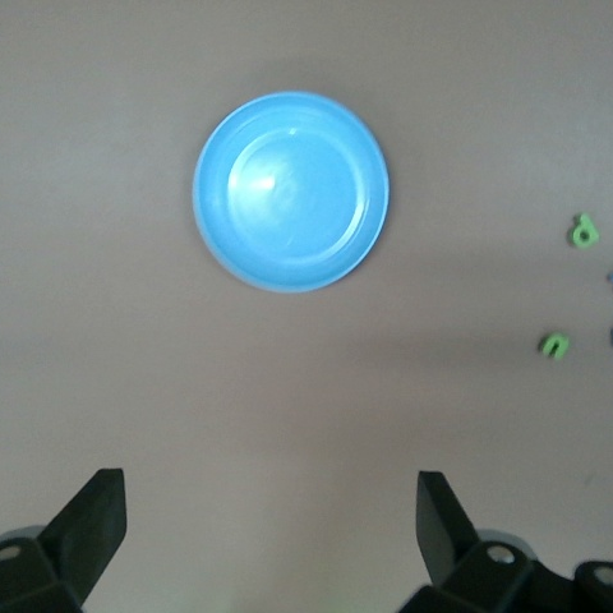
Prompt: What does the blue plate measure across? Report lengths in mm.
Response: 198 mm.

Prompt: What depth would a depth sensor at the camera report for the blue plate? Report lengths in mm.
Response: 521 mm.

